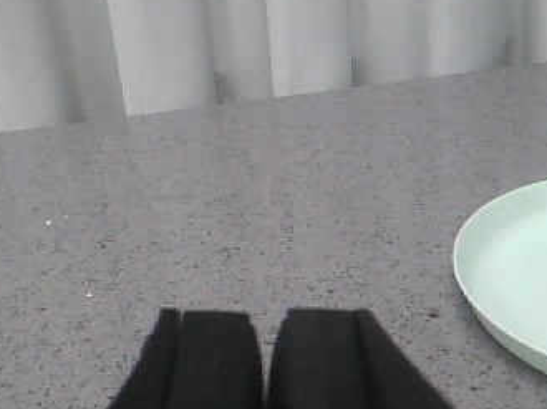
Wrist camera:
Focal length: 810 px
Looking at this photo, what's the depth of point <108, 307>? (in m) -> That's 0.445 metres.
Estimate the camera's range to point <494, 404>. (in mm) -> Its depth is about 347 millimetres.
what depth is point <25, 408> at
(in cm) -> 38.0 centimetres, roughly.
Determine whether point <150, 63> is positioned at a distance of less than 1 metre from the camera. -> Yep.
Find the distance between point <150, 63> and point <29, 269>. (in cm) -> Approximately 25.9 centimetres.
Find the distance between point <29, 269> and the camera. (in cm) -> 49.1 centimetres or so.
